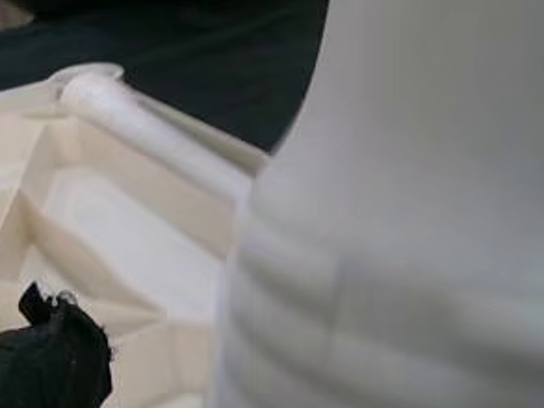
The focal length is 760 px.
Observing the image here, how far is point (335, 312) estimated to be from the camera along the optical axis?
0.07 m

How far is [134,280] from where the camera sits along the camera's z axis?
377 millimetres

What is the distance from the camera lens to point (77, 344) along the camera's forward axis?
92 millimetres

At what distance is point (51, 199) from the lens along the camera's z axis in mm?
462

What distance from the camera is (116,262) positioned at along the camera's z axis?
1.294 ft

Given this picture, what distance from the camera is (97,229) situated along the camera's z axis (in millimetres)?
428

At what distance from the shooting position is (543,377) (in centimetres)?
6.3

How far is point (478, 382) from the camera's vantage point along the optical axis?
2.51 inches

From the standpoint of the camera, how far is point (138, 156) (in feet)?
1.54
